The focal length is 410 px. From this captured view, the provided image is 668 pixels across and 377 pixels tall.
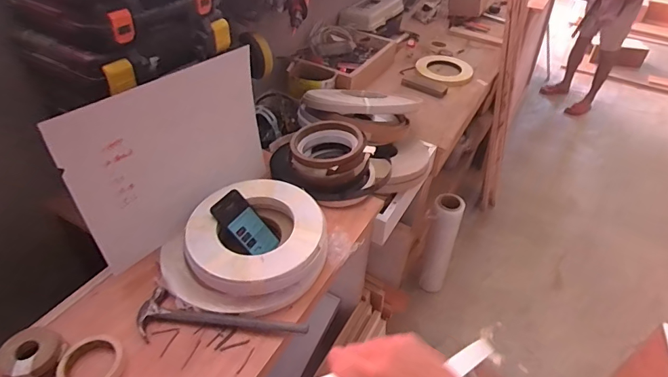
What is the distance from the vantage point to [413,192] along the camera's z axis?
1.265m

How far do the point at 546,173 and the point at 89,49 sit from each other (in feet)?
8.191

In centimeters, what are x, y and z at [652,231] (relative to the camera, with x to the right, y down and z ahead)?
(162.1, 21.6, 203.6)

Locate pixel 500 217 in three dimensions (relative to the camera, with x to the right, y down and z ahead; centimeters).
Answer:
(97.1, 16.9, 236.7)

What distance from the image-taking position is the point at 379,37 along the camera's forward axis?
5.989 ft

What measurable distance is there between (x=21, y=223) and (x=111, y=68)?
1.808ft

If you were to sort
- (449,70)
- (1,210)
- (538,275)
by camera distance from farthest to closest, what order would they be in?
(538,275), (449,70), (1,210)

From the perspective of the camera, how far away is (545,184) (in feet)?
8.012

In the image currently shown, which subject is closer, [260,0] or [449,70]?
[260,0]

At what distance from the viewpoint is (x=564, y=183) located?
7.942ft

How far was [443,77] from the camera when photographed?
1738mm

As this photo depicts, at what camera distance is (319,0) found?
165.4 cm

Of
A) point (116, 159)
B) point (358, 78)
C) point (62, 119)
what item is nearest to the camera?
point (62, 119)

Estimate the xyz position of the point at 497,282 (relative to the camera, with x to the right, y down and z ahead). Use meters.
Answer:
(0.780, 0.444, 1.946)

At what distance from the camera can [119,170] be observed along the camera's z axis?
31.31 inches

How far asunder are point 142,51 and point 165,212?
33.2 cm

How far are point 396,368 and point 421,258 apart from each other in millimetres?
1570

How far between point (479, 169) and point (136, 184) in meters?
2.123

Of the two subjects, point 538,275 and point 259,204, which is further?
point 538,275

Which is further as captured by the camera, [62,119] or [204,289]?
[204,289]

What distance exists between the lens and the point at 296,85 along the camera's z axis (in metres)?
1.517

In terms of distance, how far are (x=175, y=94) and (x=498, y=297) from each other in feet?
5.463

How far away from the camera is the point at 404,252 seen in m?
1.761
